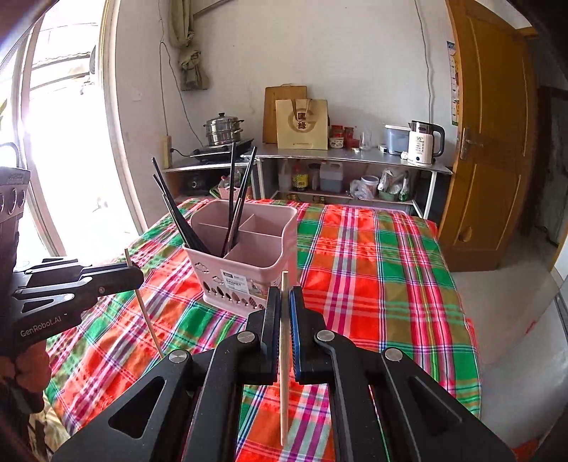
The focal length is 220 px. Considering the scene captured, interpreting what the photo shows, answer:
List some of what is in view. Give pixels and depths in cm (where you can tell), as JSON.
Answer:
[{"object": "steamer pot", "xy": [223, 128], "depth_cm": 127.2}, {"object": "pink utensil basket", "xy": [248, 263]}, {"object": "wooden door", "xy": [489, 141]}]

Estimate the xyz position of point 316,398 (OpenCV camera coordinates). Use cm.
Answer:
(3.9, 18.4, 20.0)

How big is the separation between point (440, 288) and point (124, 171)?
1.628 metres

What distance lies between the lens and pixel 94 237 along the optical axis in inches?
75.04

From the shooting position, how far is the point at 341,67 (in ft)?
3.658

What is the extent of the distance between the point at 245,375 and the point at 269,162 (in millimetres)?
1391

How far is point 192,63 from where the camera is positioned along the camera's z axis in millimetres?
1194

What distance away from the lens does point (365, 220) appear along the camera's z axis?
20.61 inches

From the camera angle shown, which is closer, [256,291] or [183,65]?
[256,291]

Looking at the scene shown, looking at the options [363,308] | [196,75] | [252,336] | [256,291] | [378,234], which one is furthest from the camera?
[196,75]

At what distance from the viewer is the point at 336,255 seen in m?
0.420

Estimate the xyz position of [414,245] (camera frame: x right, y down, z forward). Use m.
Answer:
(0.294, 0.016, 0.423)

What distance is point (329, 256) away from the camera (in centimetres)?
41.7

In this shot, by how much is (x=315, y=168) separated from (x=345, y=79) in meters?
0.699

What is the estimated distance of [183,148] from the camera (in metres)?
1.492

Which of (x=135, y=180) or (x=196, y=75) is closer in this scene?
(x=135, y=180)

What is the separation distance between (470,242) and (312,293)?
56.38 inches

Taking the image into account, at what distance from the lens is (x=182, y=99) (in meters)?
1.333
